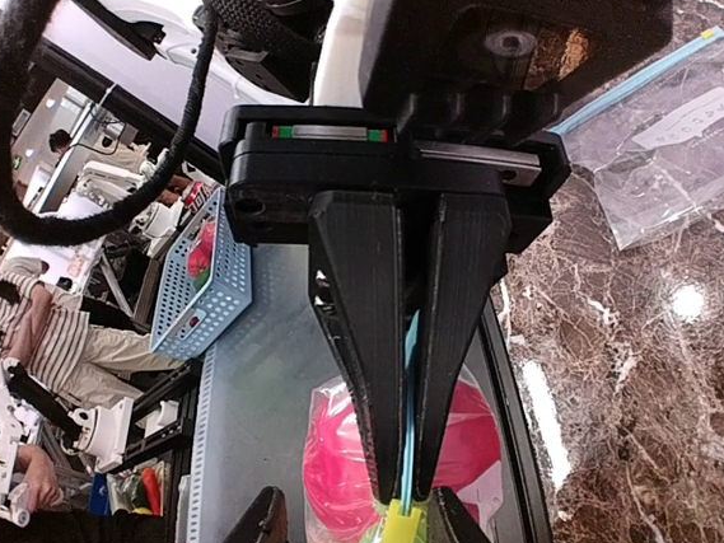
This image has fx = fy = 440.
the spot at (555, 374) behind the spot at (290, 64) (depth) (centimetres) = 10
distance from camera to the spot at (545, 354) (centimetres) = 30
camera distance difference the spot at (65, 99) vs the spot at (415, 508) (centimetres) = 354
